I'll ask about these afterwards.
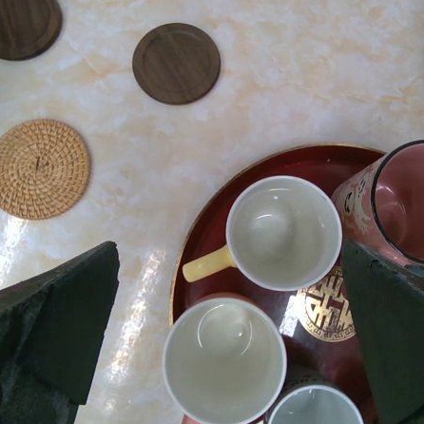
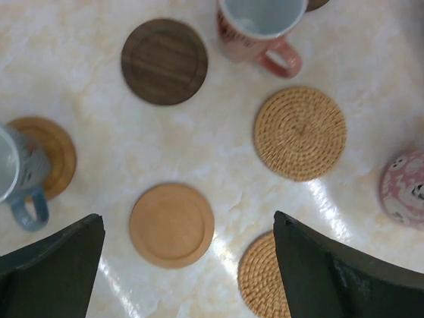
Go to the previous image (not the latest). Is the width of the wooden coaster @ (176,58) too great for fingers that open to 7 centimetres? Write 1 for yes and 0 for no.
1
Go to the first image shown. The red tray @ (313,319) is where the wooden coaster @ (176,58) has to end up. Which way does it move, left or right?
Right
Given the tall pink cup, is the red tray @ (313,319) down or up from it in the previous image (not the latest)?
Down
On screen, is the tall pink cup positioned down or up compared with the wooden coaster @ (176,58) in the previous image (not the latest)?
Down
